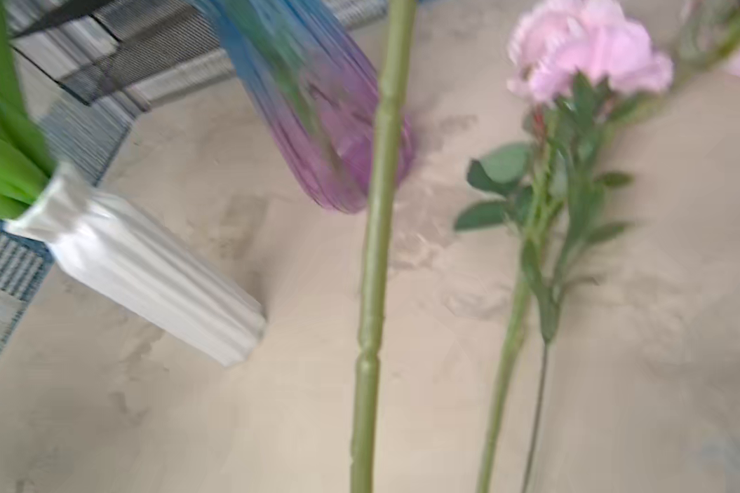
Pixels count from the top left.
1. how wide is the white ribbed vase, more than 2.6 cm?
Yep
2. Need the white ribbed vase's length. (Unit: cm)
18 cm
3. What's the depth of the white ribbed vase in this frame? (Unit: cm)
30 cm
